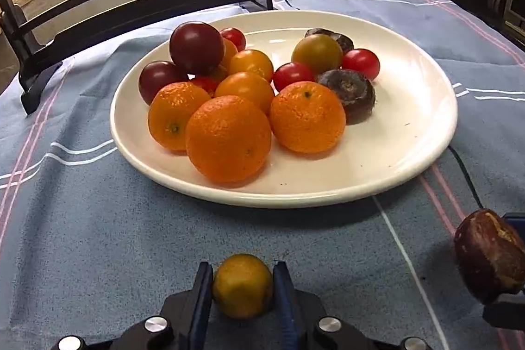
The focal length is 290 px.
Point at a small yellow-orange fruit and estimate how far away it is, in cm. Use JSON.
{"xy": [243, 286], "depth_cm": 11.0}
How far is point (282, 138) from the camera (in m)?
0.155
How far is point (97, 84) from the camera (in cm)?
26.0
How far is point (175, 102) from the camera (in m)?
0.152
